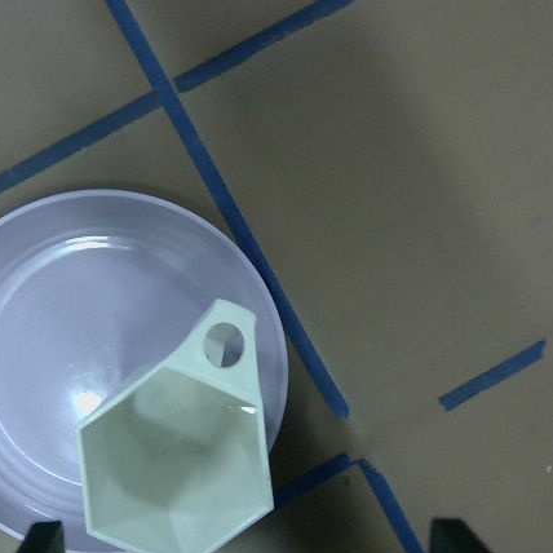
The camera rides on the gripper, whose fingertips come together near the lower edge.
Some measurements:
The straight-line distance between the gripper tips and the plate near (80, 287) is 209 millimeters.
